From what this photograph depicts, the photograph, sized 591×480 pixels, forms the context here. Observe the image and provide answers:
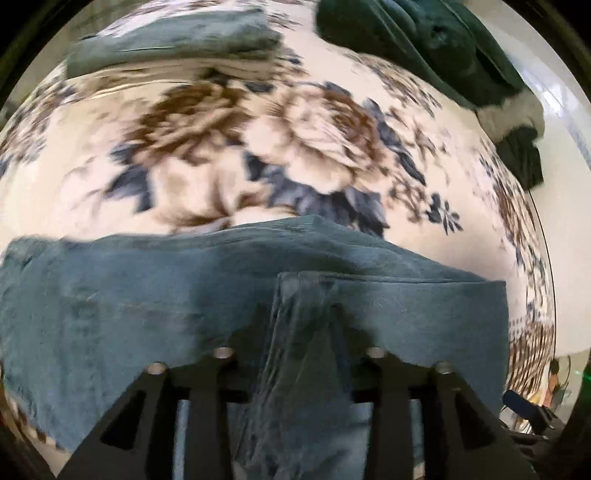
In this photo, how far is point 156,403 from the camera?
0.168 ft

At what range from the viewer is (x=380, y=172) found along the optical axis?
254 millimetres

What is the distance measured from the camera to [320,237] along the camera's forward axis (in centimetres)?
19.2

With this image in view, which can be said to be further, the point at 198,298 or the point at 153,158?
the point at 153,158

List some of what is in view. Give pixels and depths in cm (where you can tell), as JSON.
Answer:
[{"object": "folded grey-green garment", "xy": [173, 40]}, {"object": "pants", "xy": [110, 295], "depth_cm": 13.5}, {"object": "blanket", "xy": [221, 155], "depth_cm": 20.9}]

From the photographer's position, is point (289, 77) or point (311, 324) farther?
point (289, 77)

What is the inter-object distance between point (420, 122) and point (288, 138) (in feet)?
0.92

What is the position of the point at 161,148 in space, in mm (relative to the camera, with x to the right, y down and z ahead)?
(-151, -110, 196)

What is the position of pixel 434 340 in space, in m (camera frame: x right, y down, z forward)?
(0.127, 0.086, 0.168)

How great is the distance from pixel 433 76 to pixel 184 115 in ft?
1.87

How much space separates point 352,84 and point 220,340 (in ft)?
1.38

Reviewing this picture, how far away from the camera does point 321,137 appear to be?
249mm

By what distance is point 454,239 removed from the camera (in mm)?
253

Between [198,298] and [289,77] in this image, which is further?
[289,77]

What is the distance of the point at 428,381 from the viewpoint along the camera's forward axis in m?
0.07

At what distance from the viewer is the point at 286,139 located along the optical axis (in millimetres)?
235

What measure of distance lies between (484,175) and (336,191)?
1.306ft

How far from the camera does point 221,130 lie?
219 mm
